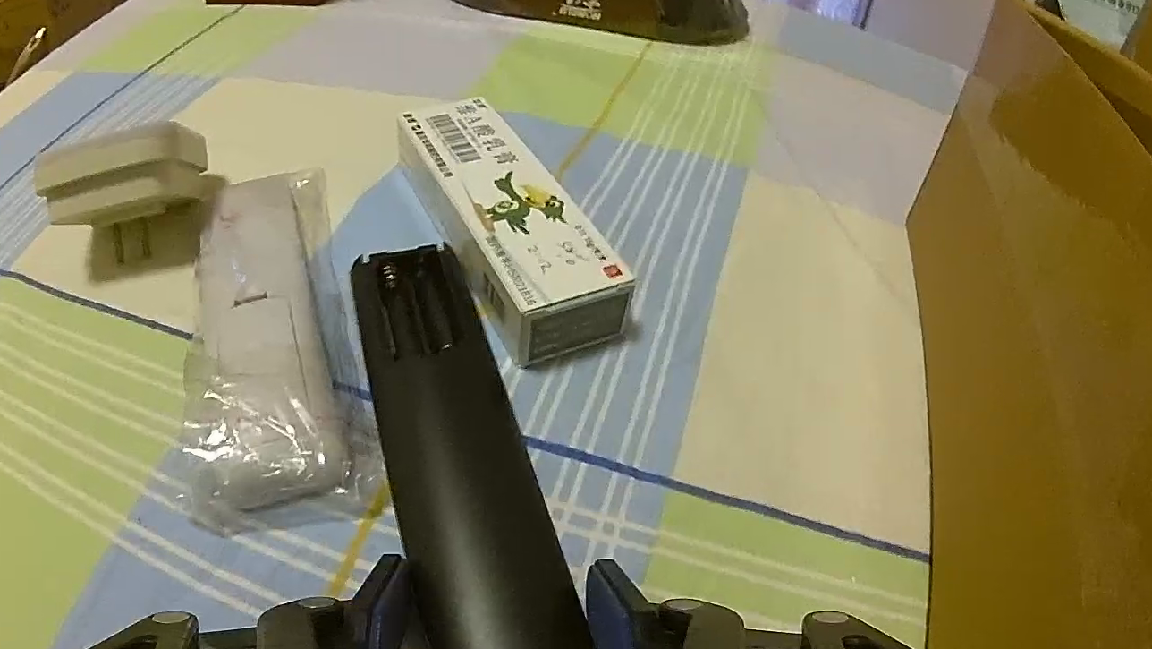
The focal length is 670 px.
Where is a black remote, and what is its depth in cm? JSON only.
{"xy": [467, 477], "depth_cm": 17.5}
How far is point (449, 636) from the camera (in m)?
0.153
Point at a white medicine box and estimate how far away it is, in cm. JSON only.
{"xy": [512, 235], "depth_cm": 20.8}
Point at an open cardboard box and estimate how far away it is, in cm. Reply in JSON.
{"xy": [1066, 352], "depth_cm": 11.7}
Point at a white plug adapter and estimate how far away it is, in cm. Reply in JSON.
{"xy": [122, 182], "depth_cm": 20.5}
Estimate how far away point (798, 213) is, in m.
0.264
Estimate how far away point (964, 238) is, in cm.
19.3
